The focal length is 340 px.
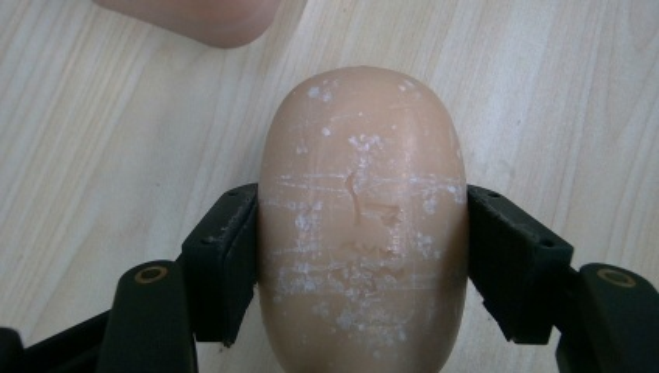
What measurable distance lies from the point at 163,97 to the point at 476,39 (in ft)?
0.434

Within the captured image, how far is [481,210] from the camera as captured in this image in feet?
0.275

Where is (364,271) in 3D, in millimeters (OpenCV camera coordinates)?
(7, 18, 73)

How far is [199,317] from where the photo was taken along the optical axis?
6.9 cm

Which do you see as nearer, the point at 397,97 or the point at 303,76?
the point at 397,97

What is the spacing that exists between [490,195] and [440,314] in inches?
1.36

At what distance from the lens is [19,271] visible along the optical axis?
13.1 centimetres

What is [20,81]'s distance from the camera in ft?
0.450

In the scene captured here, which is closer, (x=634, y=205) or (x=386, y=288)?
(x=386, y=288)

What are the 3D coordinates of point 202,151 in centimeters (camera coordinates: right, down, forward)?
(-5.1, -1.4, 13.6)

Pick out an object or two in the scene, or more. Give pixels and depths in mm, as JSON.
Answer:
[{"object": "tan oval soap bar", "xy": [361, 226], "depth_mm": 74}]

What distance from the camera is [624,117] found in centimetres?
14.0

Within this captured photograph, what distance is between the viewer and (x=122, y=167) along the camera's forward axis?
0.135 metres

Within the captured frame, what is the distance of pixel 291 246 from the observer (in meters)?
0.077

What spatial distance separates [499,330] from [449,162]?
0.088 metres

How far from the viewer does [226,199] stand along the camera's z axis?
0.281 ft

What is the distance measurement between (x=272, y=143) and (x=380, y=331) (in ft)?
0.167
